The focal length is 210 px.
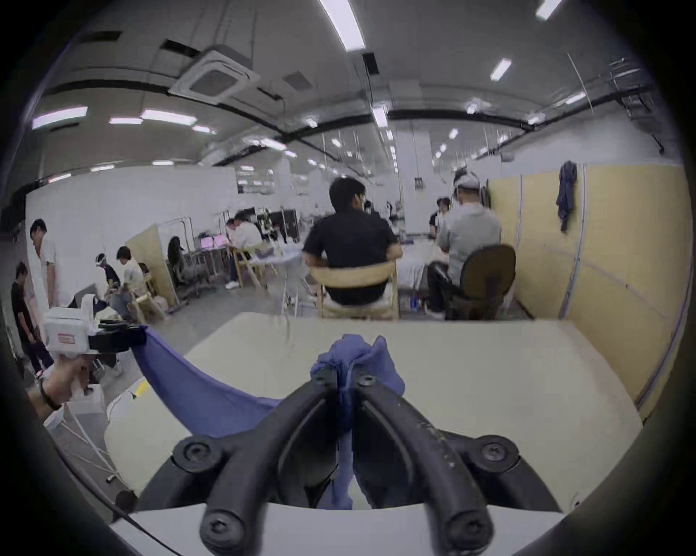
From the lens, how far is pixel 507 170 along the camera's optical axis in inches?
233.63

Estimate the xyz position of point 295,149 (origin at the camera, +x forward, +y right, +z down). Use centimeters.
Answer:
(668.5, -201.3, -494.6)

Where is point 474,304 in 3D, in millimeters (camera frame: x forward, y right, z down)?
(1226, 859, 173)

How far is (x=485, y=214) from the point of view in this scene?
111.7cm

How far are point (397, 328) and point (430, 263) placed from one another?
0.959 meters

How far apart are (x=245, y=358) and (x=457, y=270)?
1.352 metres

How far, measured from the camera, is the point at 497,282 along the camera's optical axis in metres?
1.084

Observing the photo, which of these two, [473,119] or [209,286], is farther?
[473,119]

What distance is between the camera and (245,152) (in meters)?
5.806

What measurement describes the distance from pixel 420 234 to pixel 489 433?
6248 millimetres

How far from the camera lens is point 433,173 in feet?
17.508

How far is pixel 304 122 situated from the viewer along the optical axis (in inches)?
204.68

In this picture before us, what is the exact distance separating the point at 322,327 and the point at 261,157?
7.808m

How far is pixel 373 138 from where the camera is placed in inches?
239.53

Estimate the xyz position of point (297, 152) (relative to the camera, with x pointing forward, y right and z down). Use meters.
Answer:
(6.739, -1.927, -4.813)

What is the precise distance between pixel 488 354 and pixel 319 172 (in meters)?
7.798

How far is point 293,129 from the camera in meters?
5.318

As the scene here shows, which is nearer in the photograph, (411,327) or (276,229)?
(411,327)

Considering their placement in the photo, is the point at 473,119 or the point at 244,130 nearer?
the point at 473,119

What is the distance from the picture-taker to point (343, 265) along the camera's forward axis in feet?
3.838

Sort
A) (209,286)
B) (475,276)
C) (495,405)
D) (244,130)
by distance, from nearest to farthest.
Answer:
(495,405)
(475,276)
(209,286)
(244,130)

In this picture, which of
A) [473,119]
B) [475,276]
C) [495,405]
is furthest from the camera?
[473,119]

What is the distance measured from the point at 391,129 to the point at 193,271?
22.233 feet
